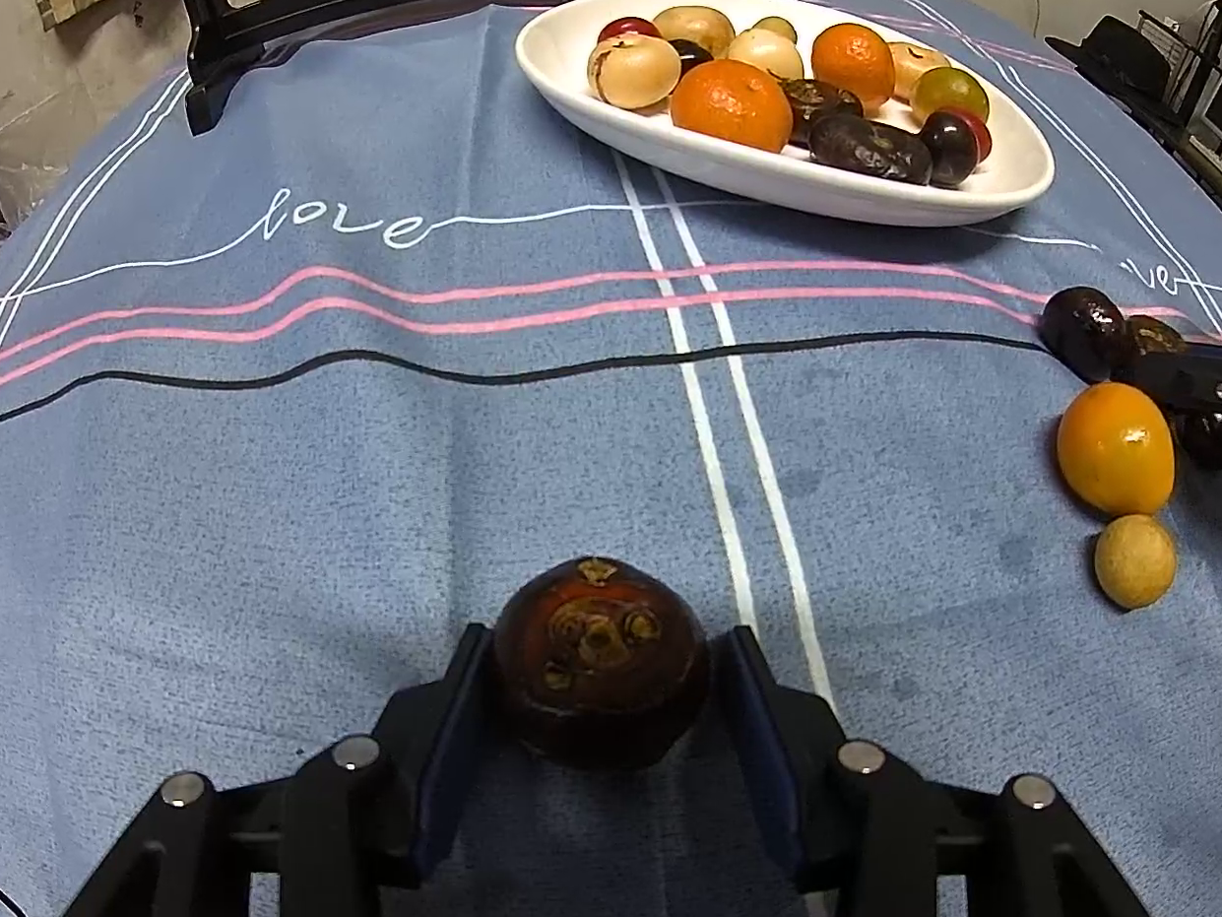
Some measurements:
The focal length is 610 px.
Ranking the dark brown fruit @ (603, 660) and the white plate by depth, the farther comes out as the white plate.
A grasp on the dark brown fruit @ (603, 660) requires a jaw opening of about 38 millimeters.
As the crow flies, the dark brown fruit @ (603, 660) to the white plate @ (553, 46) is 274 millimeters.
